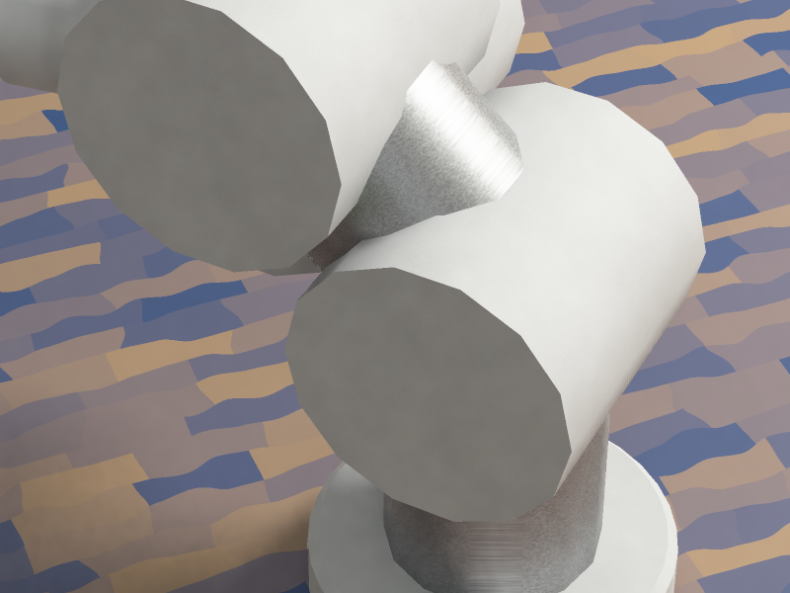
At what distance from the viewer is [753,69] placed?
124.2cm

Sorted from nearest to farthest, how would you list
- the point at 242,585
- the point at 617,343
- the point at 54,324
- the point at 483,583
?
the point at 617,343 < the point at 483,583 < the point at 242,585 < the point at 54,324

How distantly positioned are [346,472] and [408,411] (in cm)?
13.5

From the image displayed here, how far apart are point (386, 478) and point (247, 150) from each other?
0.137 metres

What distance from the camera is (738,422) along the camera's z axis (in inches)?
41.01

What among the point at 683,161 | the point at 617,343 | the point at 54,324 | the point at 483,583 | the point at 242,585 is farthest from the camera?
the point at 683,161

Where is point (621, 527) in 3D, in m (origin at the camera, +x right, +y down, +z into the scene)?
(0.088, 0.089, 0.945)

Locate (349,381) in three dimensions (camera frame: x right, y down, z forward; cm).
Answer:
(-1.6, 2.9, 84.4)

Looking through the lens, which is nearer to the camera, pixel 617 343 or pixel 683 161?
pixel 617 343

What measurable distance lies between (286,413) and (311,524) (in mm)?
104

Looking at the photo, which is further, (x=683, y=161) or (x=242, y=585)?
(x=683, y=161)

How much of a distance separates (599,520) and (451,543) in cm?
6.7

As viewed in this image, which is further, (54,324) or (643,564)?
(54,324)

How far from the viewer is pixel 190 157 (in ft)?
2.678

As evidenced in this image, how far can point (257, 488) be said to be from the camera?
3.319 ft

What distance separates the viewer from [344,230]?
0.829m

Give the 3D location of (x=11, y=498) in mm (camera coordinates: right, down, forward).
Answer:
(-158, 83, 1008)

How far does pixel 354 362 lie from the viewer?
83.7cm

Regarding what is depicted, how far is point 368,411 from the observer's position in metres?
0.849

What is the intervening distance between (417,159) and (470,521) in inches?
5.19

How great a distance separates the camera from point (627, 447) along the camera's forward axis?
40.56 inches

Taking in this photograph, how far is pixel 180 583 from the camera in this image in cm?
97.1

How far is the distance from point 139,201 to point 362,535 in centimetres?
17.8
